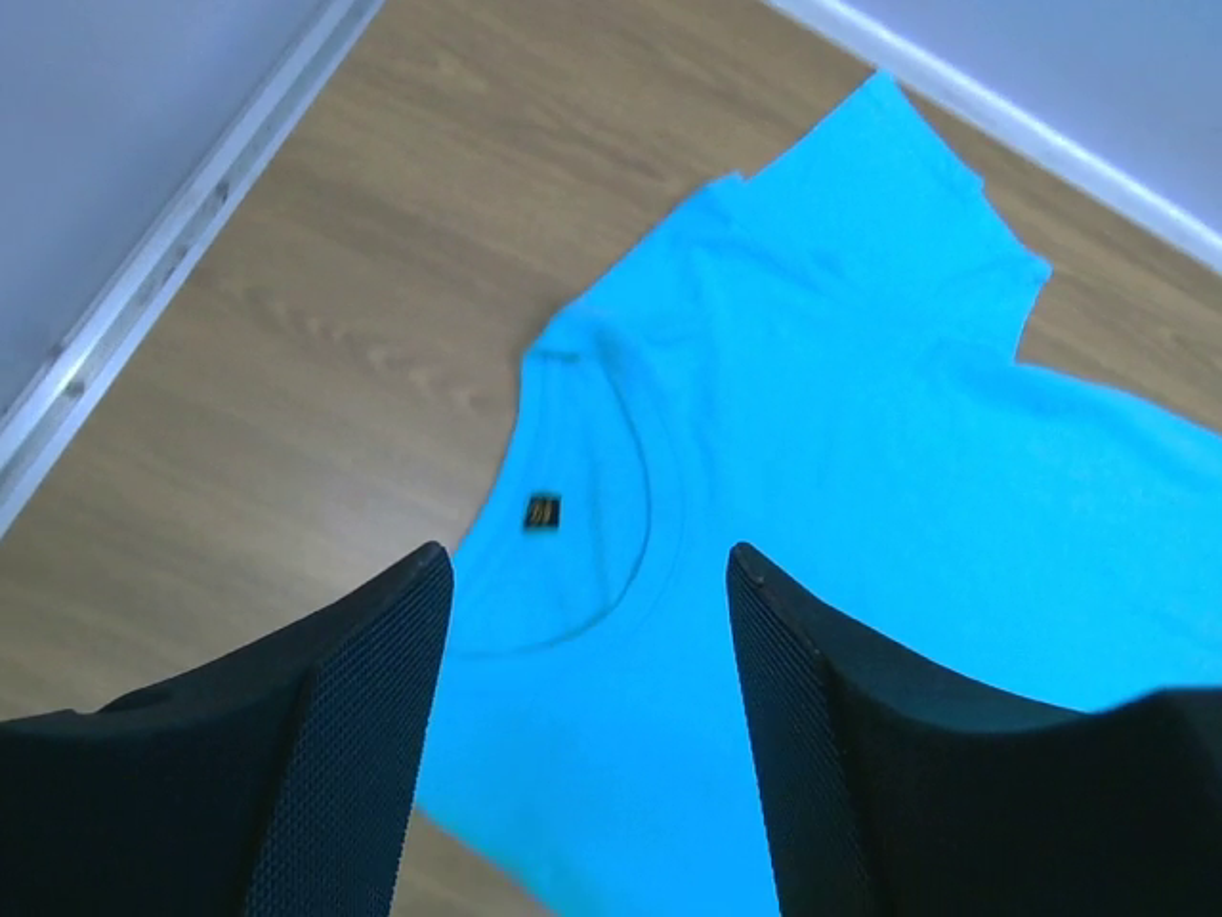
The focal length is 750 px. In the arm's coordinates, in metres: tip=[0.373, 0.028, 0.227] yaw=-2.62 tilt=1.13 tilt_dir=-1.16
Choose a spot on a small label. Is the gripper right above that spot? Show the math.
Small label: at (545, 505)
Going straight down, the gripper lands at: (499, 615)
Gap right in the picture ≈ 0.020 m
Gap up in the picture ≈ 0.052 m
Picture right, in the arm's axes = (cos(yaw), sin(yaw)) = (cos(-2.62), sin(-2.62)) = (-0.867, -0.498)
Picture up, in the arm's axes = (-sin(yaw), cos(yaw)) = (0.498, -0.867)
Move = gap right · picture right + gap up · picture up = 0.020 · (-0.867, -0.498) + 0.052 · (0.498, -0.867) = (0.009, -0.055) m
New position = tip + move = (0.373, 0.028) + (0.009, -0.055) = (0.382, -0.027) m
Distance to move = √(0.009² + (-0.055)²) = 0.056 m
Lined up (within 0.02 m)? 0.056 ≥ 0.02, so no
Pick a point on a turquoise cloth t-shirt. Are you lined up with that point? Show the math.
Turquoise cloth t-shirt: at (791, 377)
Going straight down, the gripper lands at: (499, 615)
Gap right in the picture ≈ 0.151 m
Gap up in the picture ≈ 0.127 m
Picture right, in the arm's axes = (cos(yaw), sin(yaw)) = (cos(-2.62), sin(-2.62)) = (-0.867, -0.498)
Picture up, in the arm's axes = (-sin(yaw), cos(yaw)) = (0.498, -0.867)
Move = gap right · picture right + gap up · picture up = 0.151 · (-0.867, -0.498) + 0.127 · (0.498, -0.867) = (-0.068, -0.185) m
New position = tip + move = (0.373, 0.028) + (-0.068, -0.185) = (0.305, -0.157) m
Distance to move = √((-0.068)² + (-0.185)²) = 0.197 m
Lined up (within 0.02 m)? 0.197 ≥ 0.02, so no
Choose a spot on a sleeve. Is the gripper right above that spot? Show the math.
Sleeve: at (871, 191)
Going straight down, the gripper lands at: (499, 615)
Gap right in the picture ≈ 0.209 m
Gap up in the picture ≈ 0.248 m
Picture right, in the arm's axes = (cos(yaw), sin(yaw)) = (cos(-2.62), sin(-2.62)) = (-0.867, -0.498)
Picture up, in the arm's axes = (-sin(yaw), cos(yaw)) = (0.498, -0.867)
Move = gap right · picture right + gap up · picture up = 0.209 · (-0.867, -0.498) + 0.248 · (0.498, -0.867) = (-0.058, -0.319) m
New position = tip + move = (0.373, 0.028) + (-0.058, -0.319) = (0.315, -0.291) m
Distance to move = √((-0.058)² + (-0.319)²) = 0.324 m
Lined up (within 0.02 m)? 0.324 ≥ 0.02, so no
